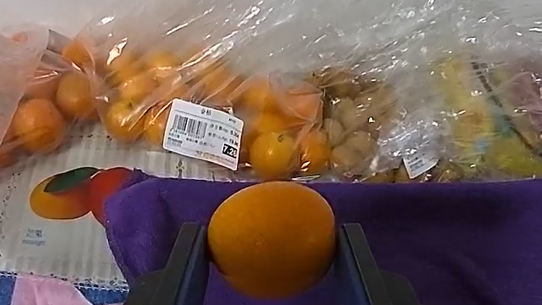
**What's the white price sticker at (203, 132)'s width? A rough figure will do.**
A grasp on the white price sticker at (203, 132) requires a jaw opening of about 4 cm.

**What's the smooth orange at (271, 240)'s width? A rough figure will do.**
A grasp on the smooth orange at (271, 240) requires a jaw opening of about 3 cm.

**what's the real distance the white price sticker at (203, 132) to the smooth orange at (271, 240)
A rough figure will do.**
The distance from the white price sticker at (203, 132) to the smooth orange at (271, 240) is 20 cm.

